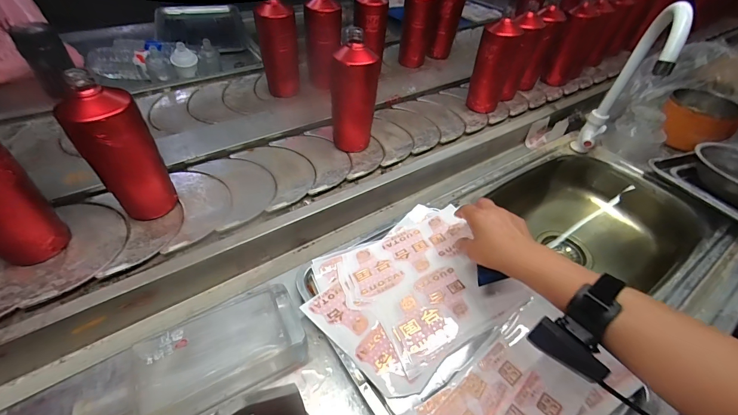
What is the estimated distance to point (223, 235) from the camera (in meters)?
0.504

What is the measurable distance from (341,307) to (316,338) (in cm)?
5.0

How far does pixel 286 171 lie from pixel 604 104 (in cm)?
64.9

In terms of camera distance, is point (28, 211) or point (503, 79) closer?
point (28, 211)

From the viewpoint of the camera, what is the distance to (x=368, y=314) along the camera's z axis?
44.5 centimetres

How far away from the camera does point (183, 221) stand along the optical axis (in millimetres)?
525

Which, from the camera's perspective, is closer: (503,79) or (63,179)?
(63,179)

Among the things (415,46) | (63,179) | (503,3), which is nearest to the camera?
(63,179)

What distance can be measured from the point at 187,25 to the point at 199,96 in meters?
0.518

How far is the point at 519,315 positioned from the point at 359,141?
410 millimetres

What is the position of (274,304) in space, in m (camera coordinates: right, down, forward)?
(-0.116, 0.120, 0.414)

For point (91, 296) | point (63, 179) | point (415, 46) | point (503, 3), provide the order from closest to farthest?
point (91, 296) → point (63, 179) → point (415, 46) → point (503, 3)

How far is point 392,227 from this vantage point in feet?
1.802

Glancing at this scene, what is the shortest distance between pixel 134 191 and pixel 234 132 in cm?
28.0

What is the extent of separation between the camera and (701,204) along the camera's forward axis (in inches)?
24.35

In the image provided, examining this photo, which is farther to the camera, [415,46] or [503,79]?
[415,46]

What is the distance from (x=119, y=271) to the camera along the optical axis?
1.475 feet

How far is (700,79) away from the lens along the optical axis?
0.787 meters

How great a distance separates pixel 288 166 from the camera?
624 mm

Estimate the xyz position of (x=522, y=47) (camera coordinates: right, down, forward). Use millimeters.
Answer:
(339, -354, 744)

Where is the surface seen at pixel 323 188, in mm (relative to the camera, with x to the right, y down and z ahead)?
(-79, -34, 584)

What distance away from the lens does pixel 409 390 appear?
1.259 feet

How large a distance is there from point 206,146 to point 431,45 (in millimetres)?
693
